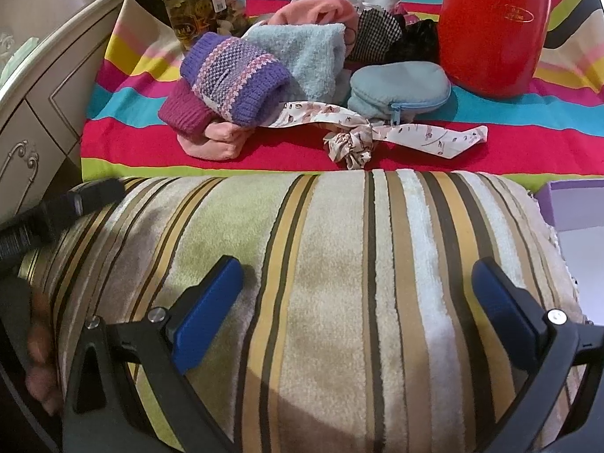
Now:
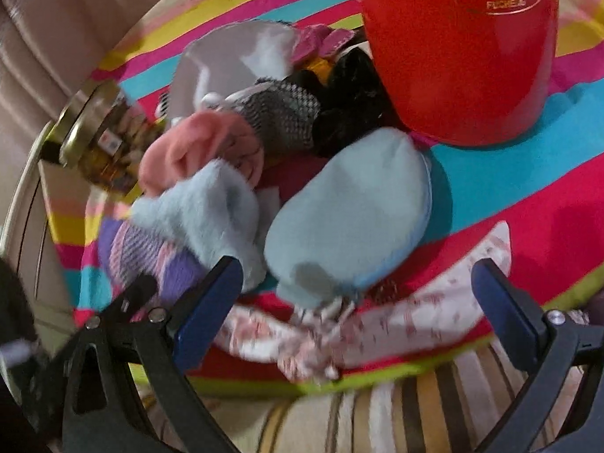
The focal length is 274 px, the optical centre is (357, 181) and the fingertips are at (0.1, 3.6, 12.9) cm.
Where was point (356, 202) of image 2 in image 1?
[410, 79]
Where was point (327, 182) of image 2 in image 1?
[394, 68]
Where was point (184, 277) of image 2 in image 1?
[282, 74]
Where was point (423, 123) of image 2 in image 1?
[453, 69]
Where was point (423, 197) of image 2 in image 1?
[446, 90]
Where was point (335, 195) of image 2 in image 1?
[399, 72]
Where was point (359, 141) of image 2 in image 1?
[416, 61]
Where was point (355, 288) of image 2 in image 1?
[400, 107]
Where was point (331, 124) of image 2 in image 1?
[403, 47]
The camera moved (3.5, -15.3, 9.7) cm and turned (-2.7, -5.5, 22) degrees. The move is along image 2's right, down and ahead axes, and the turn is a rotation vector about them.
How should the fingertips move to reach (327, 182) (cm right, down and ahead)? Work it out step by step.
Same point in image 1: (394, 68)
Lens distortion: too large to triangulate
Depth by eye ≈ 18.0 cm
Right of the camera = (x − centre x) × depth / focal length = (327 − 357) × 18.0 / 274 = -2.0 cm
Down from the camera = (y − centre y) × depth / focal length = (182 − 181) × 18.0 / 274 = 0.1 cm
Offset = (right, down, depth) − fingertips = (-2.0, 0.1, 18.0) − (0.1, 3.6, 12.9) = (-2.1, -3.5, 5.1) cm
Between the fingers? no
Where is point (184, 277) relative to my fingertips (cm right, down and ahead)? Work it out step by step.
Same point in image 1: (282, 74)
Lens distortion: too large to triangulate
Depth by eye ≈ 15.5 cm
Right of the camera ≈ -12.1 cm
Down from the camera ≈ 6.8 cm
Offset = (right, down, depth) − fingertips = (-12.1, 6.8, 15.5) − (0.1, 3.6, 12.9) = (-12.2, 3.2, 2.6) cm
Between the fingers? no
